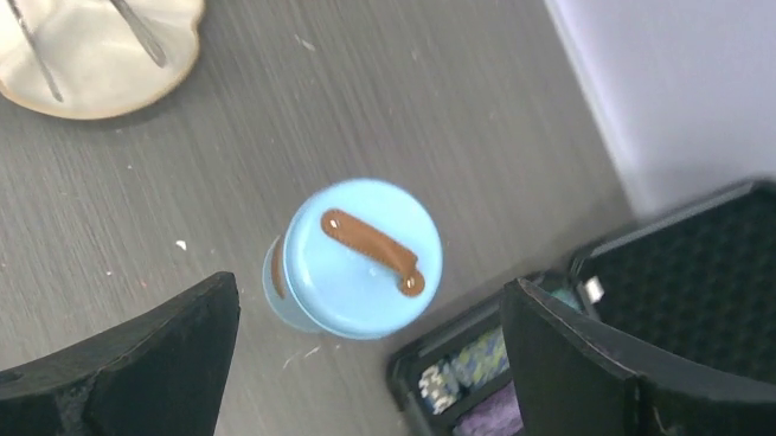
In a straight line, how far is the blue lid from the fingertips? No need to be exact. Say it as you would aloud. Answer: seven inches
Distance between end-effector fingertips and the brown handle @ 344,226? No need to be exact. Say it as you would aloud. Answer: seven inches
